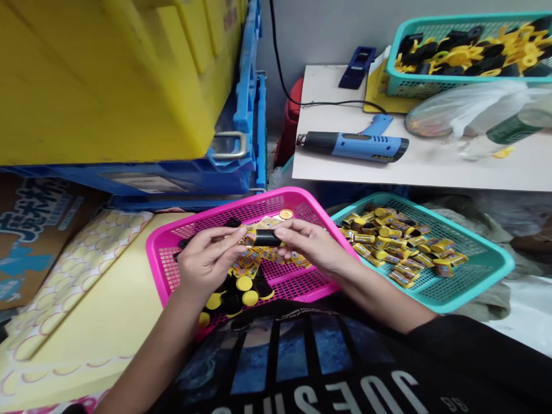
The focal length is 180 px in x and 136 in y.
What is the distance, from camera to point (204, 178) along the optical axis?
0.339 m

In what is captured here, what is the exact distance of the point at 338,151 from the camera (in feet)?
1.495

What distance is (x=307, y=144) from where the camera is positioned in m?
0.467

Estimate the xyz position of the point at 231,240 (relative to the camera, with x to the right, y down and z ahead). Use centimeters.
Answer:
(-5.5, 5.4, 21.3)

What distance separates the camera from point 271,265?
0.406 meters

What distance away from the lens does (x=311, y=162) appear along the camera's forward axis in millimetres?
480

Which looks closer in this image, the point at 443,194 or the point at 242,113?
the point at 242,113

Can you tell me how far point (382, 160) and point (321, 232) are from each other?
1.103 feet

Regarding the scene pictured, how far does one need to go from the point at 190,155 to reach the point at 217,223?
0.799 ft

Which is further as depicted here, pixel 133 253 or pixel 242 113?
pixel 133 253

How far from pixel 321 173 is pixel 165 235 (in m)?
0.408

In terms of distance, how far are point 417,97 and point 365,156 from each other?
0.300 meters

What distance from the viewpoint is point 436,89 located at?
1.586ft

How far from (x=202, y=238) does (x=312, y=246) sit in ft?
0.452

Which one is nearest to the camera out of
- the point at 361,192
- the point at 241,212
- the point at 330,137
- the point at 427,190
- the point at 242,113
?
the point at 242,113

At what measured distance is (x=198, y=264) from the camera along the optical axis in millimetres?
195

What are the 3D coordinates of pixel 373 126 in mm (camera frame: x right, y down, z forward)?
(252, -275, 495)

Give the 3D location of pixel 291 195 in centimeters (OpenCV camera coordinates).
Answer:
(3.2, -3.2, 39.0)

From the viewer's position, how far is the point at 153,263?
0.323m

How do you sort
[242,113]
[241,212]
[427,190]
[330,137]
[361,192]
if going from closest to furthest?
[242,113], [241,212], [330,137], [361,192], [427,190]

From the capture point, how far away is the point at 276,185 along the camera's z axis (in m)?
0.718

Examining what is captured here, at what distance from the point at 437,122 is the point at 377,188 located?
244 millimetres

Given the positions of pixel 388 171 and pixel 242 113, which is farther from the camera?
pixel 388 171
